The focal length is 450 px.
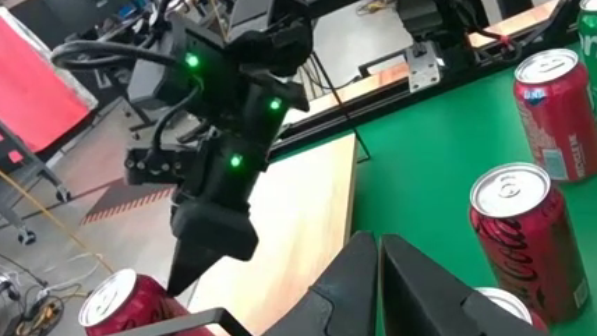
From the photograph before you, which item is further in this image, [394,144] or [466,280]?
[394,144]

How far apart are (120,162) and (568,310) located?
434.9 cm

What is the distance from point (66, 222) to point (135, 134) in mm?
1116

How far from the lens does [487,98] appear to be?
0.626m

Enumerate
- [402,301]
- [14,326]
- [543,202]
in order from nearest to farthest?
[402,301]
[543,202]
[14,326]

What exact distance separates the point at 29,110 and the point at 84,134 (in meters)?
0.685

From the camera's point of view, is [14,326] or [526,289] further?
[14,326]

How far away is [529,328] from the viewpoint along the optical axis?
0.058m

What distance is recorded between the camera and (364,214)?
22.37 inches

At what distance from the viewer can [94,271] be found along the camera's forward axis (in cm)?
286.2

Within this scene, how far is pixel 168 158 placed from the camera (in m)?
0.376

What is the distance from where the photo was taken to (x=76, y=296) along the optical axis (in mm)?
2742

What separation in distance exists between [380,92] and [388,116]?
70 millimetres

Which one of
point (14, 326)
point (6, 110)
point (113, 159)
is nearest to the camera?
point (14, 326)

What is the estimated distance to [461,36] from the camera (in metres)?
0.662

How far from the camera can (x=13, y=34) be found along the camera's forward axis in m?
5.097

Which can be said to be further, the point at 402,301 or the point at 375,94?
the point at 375,94

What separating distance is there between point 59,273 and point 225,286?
9.975ft

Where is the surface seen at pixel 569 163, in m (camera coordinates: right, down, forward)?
(0.262, -0.004, 0.413)

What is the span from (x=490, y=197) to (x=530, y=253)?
0.149 ft

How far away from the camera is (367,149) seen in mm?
685

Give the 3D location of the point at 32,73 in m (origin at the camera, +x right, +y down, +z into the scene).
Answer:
(-2.893, -1.038, 5.180)

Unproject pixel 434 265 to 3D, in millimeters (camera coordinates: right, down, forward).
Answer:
(26, 18, 83)
